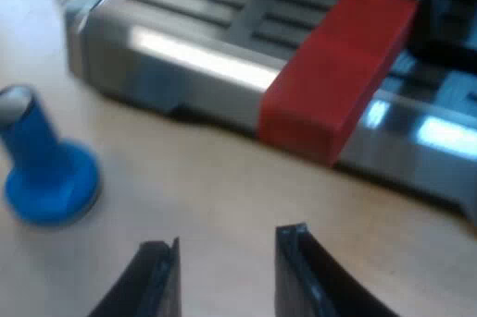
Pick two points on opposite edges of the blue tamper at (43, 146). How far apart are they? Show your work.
True span: about 7.4 cm
Edge pixels: (30, 87), (61, 222)
Span in the image = sqrt((61 - 30)^2 + (222 - 87)^2) = 139 px
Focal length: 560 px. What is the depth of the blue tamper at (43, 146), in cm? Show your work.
Depth = focal length * true span / span in the image = 560 * 7.4 / 139 = 29.8 cm
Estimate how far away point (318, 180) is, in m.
0.307
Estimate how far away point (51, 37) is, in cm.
39.7
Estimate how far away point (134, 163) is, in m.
0.327
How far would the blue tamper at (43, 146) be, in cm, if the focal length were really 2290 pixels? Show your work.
Depth = focal length * true span / span in the image = 2290 * 7.4 / 139 = 121.9 cm
